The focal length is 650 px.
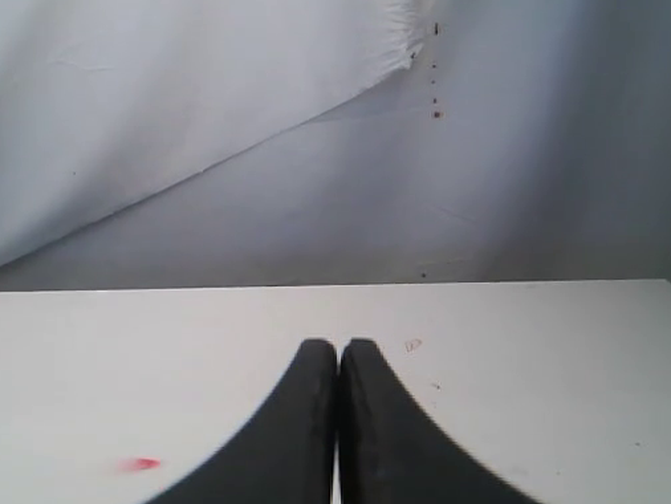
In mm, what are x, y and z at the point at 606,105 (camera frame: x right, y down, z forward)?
(343, -186, 833)

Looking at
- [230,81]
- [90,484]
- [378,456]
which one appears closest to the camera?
[378,456]

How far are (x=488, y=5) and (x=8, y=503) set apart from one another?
0.693 m

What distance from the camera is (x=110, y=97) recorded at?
77.4 centimetres

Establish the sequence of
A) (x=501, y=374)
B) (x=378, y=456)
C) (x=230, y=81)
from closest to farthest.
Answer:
(x=378, y=456)
(x=501, y=374)
(x=230, y=81)

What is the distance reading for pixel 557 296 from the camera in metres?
0.714

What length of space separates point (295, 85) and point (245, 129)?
0.082 metres

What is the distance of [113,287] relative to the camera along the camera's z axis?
0.884m

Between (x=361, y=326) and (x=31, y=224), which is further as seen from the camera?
(x=31, y=224)

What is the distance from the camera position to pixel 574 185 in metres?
0.878

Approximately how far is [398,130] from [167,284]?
1.220 feet

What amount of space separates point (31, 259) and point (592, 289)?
0.692m

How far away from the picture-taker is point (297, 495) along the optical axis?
0.067 m

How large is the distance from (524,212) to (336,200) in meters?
0.258

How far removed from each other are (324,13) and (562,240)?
44.4 centimetres

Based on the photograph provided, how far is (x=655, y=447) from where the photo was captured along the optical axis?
0.480 meters

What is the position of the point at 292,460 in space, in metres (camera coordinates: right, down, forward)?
(-0.005, 0.024, 0.075)

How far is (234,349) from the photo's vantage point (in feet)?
2.033

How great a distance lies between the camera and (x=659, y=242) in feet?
2.954

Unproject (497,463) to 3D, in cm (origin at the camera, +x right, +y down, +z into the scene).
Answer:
(11.4, 14.8, 46.6)

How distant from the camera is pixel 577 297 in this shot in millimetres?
711

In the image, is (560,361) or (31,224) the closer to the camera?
(560,361)

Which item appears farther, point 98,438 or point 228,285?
point 228,285
